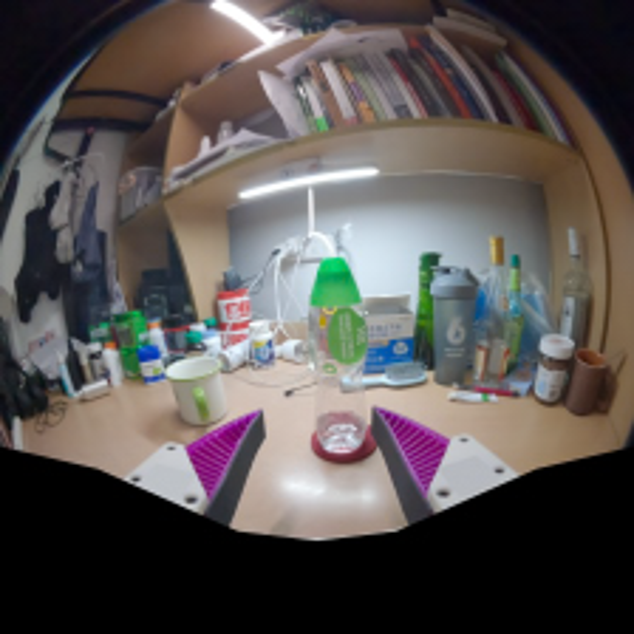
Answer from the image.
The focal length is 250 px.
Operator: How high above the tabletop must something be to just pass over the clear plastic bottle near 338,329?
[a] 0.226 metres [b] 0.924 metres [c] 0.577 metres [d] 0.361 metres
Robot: [a] 0.226 metres
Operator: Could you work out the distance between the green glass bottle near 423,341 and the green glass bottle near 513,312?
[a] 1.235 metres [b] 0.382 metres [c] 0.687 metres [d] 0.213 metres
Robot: [d] 0.213 metres
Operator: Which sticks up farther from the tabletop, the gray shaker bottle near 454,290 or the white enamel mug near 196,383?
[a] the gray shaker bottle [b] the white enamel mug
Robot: [a] the gray shaker bottle
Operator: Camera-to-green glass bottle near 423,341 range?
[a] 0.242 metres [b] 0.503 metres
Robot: [b] 0.503 metres
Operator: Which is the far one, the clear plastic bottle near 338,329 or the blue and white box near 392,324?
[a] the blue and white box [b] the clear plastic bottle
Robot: [a] the blue and white box
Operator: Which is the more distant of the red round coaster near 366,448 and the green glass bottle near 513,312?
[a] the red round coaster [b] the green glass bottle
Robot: [b] the green glass bottle
